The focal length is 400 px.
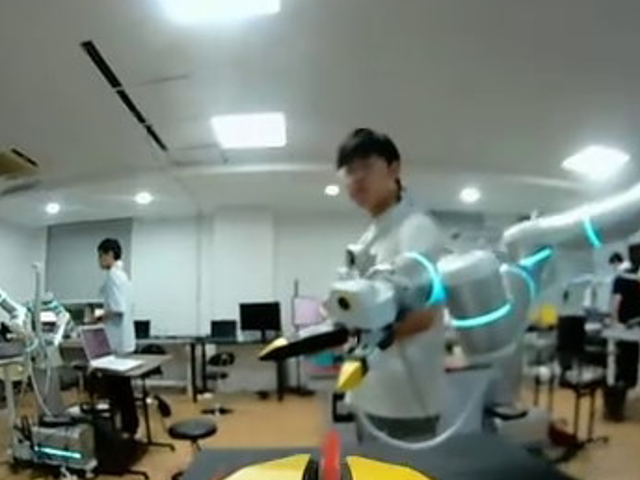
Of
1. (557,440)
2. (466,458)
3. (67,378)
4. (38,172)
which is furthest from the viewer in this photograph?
(67,378)

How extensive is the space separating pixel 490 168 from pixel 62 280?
20.813 feet

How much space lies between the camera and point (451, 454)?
0.694m

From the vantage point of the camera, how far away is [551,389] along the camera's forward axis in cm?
283.1

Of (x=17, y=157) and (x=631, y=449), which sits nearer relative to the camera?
(x=631, y=449)

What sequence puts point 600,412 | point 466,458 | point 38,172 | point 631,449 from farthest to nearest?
point 38,172 > point 600,412 > point 631,449 > point 466,458

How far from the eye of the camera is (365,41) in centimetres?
221.6

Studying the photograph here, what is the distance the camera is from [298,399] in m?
4.505

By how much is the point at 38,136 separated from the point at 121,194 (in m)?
1.649

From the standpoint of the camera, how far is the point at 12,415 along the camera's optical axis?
257.5 centimetres

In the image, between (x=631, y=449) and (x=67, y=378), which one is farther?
(x=67, y=378)

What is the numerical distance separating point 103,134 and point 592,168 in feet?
17.333

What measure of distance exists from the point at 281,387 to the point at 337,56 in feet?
12.957

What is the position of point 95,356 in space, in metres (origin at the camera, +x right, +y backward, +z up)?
(-1.451, -2.160, -0.701)

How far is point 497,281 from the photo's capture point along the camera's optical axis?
22.58 inches

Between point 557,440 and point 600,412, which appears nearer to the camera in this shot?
point 557,440

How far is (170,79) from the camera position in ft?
7.981

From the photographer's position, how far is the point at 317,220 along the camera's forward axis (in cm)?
551.3

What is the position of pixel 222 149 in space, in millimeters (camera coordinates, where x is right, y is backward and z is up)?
(-952, -3725, 898)

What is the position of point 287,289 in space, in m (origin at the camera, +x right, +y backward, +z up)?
(-0.442, -5.307, -0.665)

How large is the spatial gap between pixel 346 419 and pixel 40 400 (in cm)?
211.0

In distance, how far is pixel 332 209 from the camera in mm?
5557

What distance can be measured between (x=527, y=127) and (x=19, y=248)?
22.007 feet
